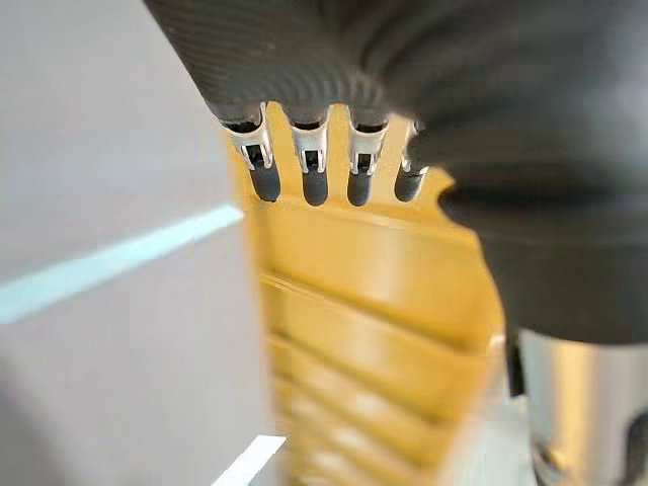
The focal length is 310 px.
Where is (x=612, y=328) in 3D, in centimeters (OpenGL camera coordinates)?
(4.6, -1.3, -5.1)

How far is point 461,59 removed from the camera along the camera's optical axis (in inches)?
1.78

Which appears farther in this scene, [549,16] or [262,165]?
[262,165]

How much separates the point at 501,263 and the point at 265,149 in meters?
0.12

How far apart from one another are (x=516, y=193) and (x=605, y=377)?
0.04m

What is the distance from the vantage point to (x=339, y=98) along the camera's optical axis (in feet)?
0.24

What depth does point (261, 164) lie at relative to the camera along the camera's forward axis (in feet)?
0.49

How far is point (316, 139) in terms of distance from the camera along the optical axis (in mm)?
149

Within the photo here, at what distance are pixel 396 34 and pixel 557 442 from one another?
0.08m

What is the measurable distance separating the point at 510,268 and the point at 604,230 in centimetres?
1.6

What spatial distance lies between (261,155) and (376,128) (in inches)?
2.13

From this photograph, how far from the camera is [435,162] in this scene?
0.06m

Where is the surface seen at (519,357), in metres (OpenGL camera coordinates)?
(0.040, -0.023, -0.067)

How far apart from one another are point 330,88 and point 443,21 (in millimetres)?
30

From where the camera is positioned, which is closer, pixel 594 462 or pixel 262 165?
pixel 594 462

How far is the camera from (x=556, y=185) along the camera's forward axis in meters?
0.05

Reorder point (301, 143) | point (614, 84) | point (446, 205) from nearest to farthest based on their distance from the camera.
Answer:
1. point (614, 84)
2. point (446, 205)
3. point (301, 143)

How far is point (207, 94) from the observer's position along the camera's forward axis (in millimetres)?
85

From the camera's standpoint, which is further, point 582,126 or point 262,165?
point 262,165

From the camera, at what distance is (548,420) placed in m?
0.06

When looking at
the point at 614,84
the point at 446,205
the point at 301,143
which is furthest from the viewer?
the point at 301,143

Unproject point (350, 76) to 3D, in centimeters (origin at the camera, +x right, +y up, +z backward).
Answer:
(0.3, 3.7, -6.5)

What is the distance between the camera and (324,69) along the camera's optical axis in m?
0.06
